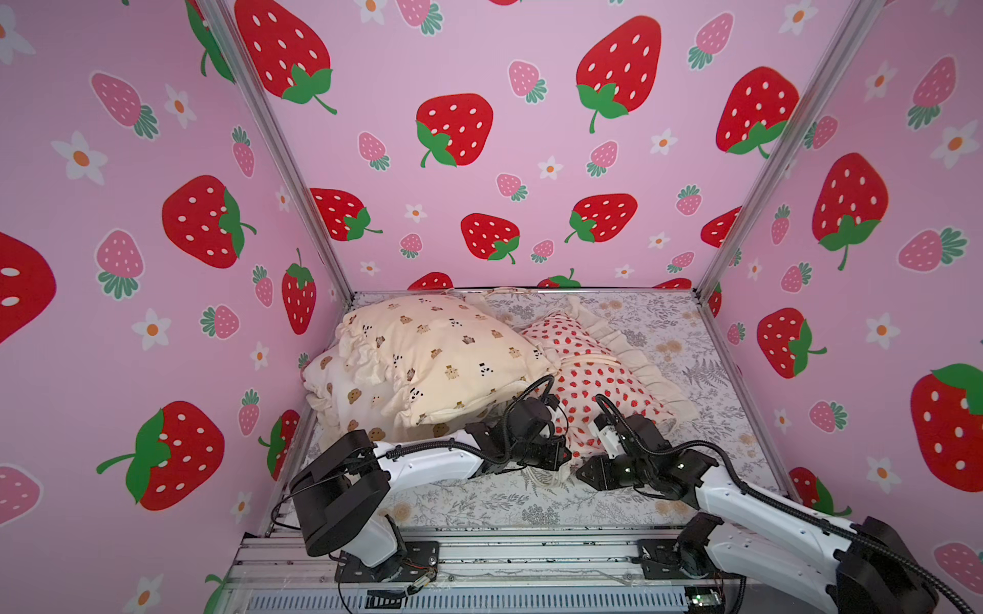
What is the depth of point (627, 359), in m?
1.062
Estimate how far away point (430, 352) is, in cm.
81.6
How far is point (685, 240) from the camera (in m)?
1.135
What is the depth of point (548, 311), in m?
1.195
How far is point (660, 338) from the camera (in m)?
1.134
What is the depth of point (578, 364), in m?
0.952
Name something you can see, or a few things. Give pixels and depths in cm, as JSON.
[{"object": "cream bear print pillow", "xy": [433, 359], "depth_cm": 79.5}]
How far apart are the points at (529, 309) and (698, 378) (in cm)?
52.9
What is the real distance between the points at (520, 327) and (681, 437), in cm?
52.8
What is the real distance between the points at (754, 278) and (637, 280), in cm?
34.5
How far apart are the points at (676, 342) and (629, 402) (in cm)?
32.3
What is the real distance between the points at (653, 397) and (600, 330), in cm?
26.3
